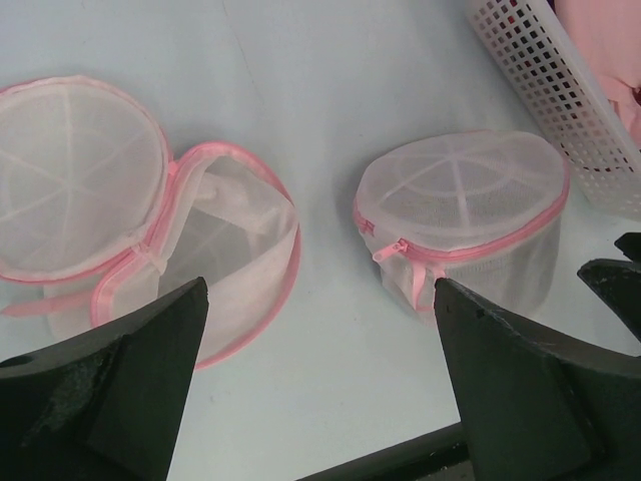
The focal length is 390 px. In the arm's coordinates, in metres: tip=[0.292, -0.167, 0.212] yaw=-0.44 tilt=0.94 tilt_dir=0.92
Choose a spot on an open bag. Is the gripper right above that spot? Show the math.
Open bag: at (232, 263)
Where the gripper would land: (265, 271)
Error right in the picture ≈ -0.025 m
Error up in the picture ≈ 0.007 m
Picture right, in the arm's axes = (cos(yaw), sin(yaw)) = (cos(-0.44), sin(-0.44)) = (0.905, -0.426)
Picture up, in the arm's axes = (-sin(yaw), cos(yaw)) = (0.426, 0.905)
Move = error right * picture right + error up * picture up = -0.025 * (0.905, -0.426) + 0.007 * (0.426, 0.905) = (-0.020, 0.017) m
New position = tip + move = (0.292, -0.167) + (-0.020, 0.017) = (0.272, -0.150) m
Distance to move = sqrt((-0.020)^2 + 0.017^2) = 0.026 m
Lined up (within 0.02 m)? 0.026 >= 0.02, so no
